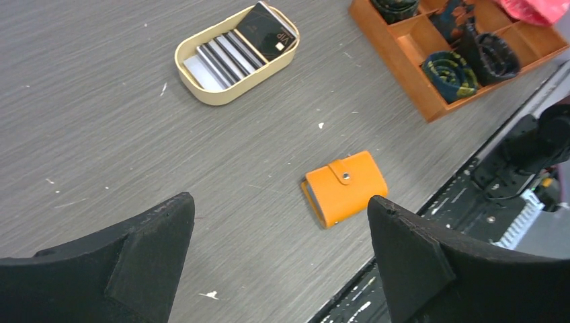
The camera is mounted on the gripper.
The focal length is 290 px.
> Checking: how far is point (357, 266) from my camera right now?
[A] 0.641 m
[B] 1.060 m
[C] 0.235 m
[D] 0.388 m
[D]
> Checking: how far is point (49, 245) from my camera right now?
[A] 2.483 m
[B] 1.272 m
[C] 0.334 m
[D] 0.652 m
[C]
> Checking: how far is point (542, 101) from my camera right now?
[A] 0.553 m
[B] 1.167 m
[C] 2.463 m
[A]
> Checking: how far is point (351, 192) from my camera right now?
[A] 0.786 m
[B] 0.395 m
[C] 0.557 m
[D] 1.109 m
[B]
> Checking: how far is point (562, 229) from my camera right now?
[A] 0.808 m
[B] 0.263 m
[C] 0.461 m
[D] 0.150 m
[C]
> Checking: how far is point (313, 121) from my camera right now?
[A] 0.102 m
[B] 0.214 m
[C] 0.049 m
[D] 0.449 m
[D]
